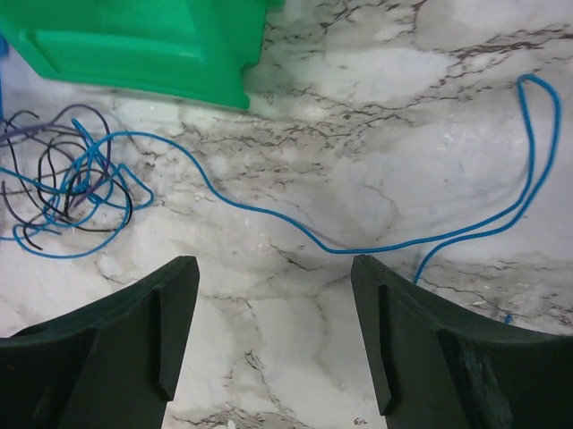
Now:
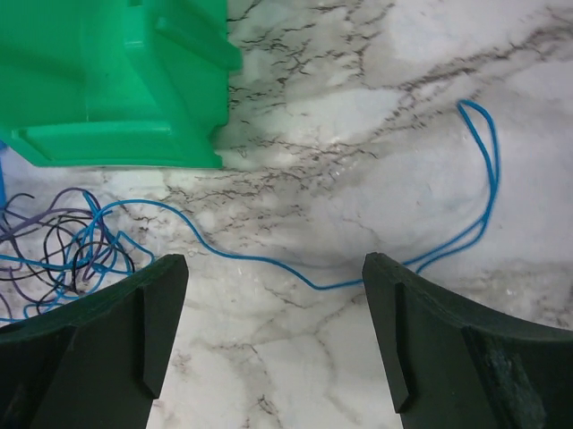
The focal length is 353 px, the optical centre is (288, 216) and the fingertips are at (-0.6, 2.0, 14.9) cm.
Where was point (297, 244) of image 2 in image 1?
[312, 204]
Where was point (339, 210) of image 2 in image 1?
[362, 175]
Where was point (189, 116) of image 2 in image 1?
[227, 45]
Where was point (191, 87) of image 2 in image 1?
[232, 12]
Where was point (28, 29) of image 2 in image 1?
out of view
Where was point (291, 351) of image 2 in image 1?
[286, 311]
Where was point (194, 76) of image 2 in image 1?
[237, 0]
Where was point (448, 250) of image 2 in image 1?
[468, 234]
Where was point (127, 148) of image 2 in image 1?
[148, 72]
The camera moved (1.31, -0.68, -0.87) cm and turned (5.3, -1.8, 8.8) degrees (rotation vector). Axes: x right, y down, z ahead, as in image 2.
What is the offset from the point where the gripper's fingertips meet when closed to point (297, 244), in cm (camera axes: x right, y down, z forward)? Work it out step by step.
In image 1: (312, 204)
Lens distortion: small
Corrected for the turn = (312, 204) rotated by (-5.3, 1.8, -8.8) degrees = (324, 232)
Disparity in x = 324 − 297 = 27 px
Pixels from centre = 324 − 288 = 36 px
Depth = (focal length × move right − pixels from centre × move ahead) ÷ disparity = (353 × 1.31 − 36 × (-0.87)) ÷ 27 = (462.43 − (-31.32)) ÷ 27 = 493.75 ÷ 27 = 18.3 cm
Right of the camera = (x − centre x) × depth ÷ focal length = (297 − 288) × 18.3 ÷ 353 = 0.5 cm
Down from the camera = (y − centre y) × depth ÷ focal length = (244 − 216) × 18.3 ÷ 353 = 1.5 cm
From the fingertips = (right, down, depth) − fingertips = (0.5, 1.5, 18.3) − (-0.6, 2.0, 14.9) = (1.1, -0.5, 3.4) cm
Between the fingers? no
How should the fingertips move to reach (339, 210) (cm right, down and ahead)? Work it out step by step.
In image 1: (362, 175)
Lens distortion: small
Corrected for the turn = (362, 175) rotated by (-5.3, 1.8, -8.8) degrees = (368, 196)
Disparity in x = 368 − 339 = 29 px
Pixels from centre = 368 − 288 = 80 px
Depth = (focal length × move right − pixels from centre × move ahead) ÷ disparity = (353 × 1.31 − 80 × (-0.87)) ÷ 29 = (462.43 − (-69.6)) ÷ 29 = 532.03 ÷ 29 = 18.3 cm
Right of the camera = (x − centre x) × depth ÷ focal length = (339 − 288) × 18.3 ÷ 353 = 2.6 cm
Down from the camera = (y − centre y) × depth ÷ focal length = (210 − 216) × 18.3 ÷ 353 = -0.3 cm
From the fingertips = (right, down, depth) − fingertips = (2.6, -0.3, 18.3) − (-0.6, 2.0, 14.9) = (3.2, -2.3, 3.4) cm
Between the fingers? no
